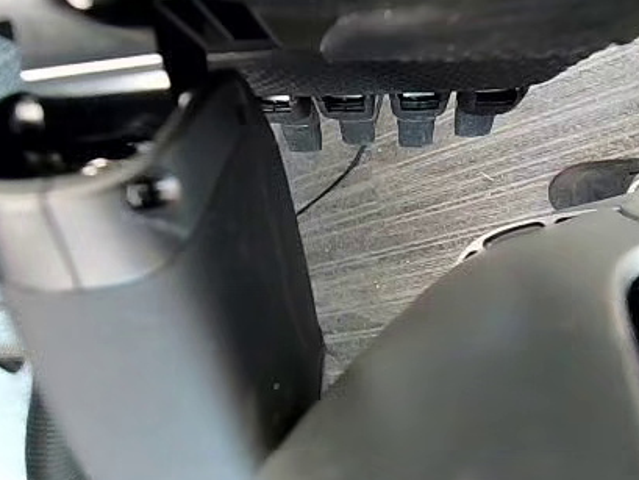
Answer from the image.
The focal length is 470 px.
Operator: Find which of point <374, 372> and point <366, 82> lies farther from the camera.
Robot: point <366, 82>
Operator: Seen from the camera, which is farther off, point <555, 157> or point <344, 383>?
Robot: point <555, 157>
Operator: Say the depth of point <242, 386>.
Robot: 2.5 inches
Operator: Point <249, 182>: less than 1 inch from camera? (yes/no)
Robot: no
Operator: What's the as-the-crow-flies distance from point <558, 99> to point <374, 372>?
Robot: 23.8 inches
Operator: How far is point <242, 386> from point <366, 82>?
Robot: 2.6 inches
